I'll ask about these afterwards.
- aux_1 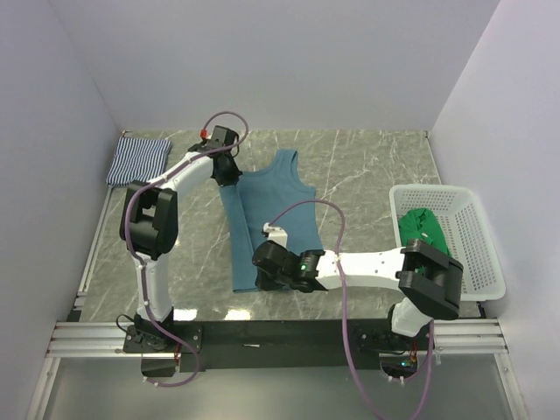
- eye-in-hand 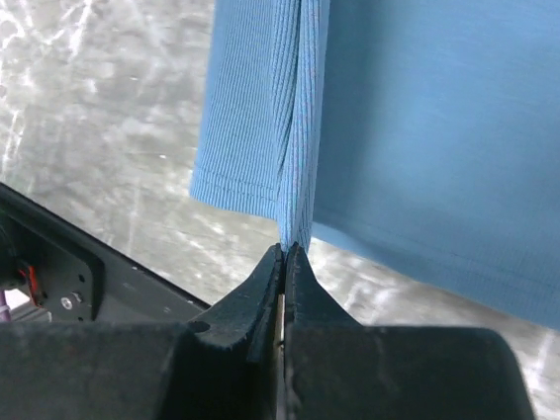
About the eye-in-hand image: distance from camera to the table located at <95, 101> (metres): 0.234
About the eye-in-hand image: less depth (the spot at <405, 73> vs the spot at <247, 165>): spot at <405, 73>
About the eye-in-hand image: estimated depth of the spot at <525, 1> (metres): 0.122
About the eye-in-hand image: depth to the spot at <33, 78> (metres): 0.254
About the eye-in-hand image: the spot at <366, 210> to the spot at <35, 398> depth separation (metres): 0.135
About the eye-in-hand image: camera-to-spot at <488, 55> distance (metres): 0.131
